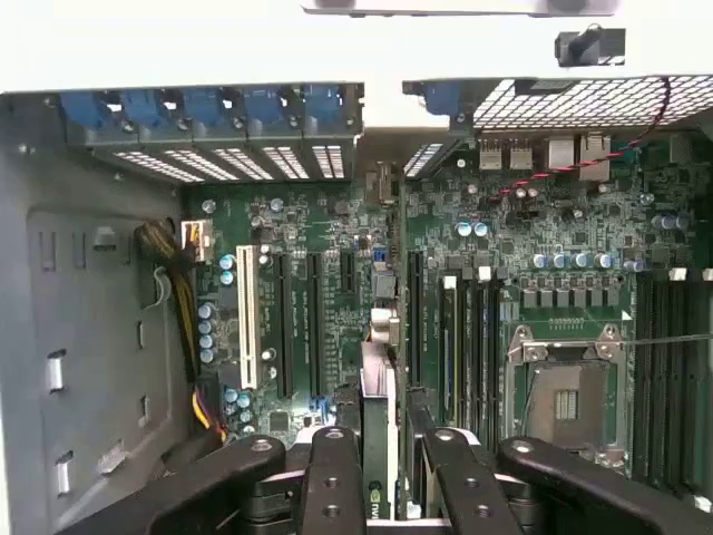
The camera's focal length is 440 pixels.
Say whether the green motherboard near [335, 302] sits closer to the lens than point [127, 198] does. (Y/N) N
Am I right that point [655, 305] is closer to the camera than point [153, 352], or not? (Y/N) N
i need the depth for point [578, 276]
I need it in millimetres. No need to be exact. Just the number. 274
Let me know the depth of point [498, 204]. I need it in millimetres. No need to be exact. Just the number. 264
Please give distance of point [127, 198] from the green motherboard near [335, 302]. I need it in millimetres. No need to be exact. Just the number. 129
